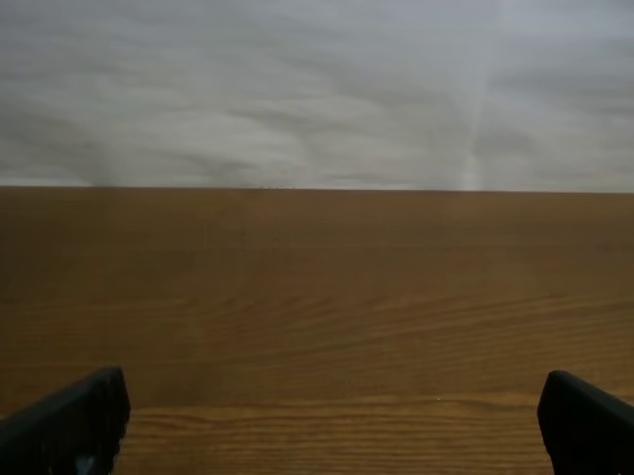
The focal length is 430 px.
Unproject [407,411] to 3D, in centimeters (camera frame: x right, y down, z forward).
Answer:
(6.5, 12.4, 30.2)

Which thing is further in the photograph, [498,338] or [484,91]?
[484,91]

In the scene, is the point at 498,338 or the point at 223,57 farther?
the point at 223,57

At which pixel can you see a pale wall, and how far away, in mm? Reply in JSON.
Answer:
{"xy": [338, 79], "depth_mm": 568}

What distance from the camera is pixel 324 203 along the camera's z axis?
597mm

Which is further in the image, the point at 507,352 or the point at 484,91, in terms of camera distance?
the point at 484,91

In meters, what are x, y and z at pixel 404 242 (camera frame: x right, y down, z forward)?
(0.106, 0.006, 0.511)

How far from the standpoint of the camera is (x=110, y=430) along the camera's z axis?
0.095 metres

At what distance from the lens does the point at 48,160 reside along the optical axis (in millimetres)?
603

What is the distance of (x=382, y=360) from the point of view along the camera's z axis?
344mm

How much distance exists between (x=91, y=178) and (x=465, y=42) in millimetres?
548

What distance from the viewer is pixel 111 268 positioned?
17.59 inches

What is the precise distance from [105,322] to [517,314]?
1.231 ft

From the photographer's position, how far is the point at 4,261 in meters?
0.451

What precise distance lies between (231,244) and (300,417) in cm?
24.4

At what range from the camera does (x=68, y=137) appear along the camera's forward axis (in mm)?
589

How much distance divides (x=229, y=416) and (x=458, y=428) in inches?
6.26

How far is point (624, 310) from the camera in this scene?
407mm
